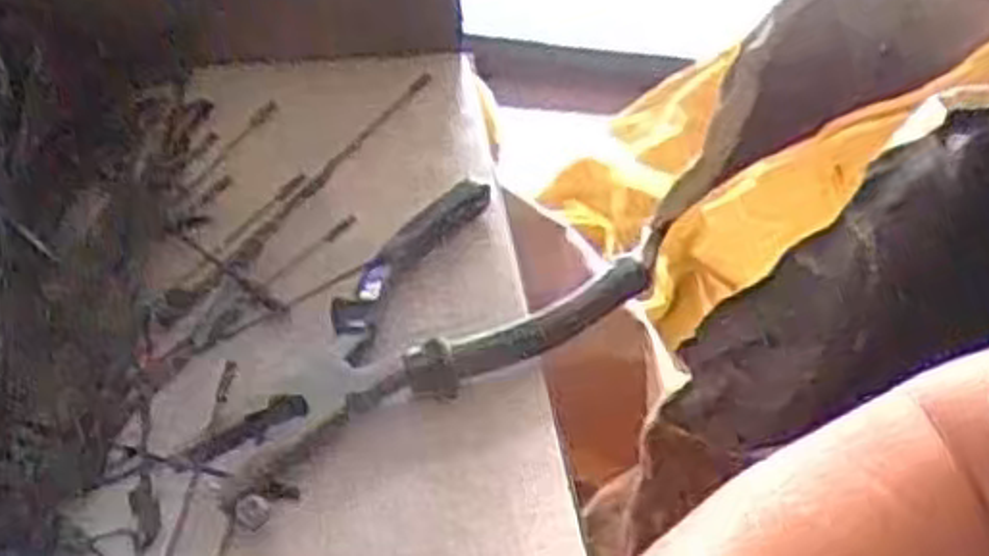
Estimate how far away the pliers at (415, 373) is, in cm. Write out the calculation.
Edges: (220, 495), (656, 251)
True size across the line of sight ~ 17.6 cm
Size in the image = sqrt((656 - 220)**2 + (495 - 251)**2) = 500 px
Focal length ~ 1220 px
Depth = focal length * true size / size in the image = 1220 * 17.6 / 500 = 42.9 cm
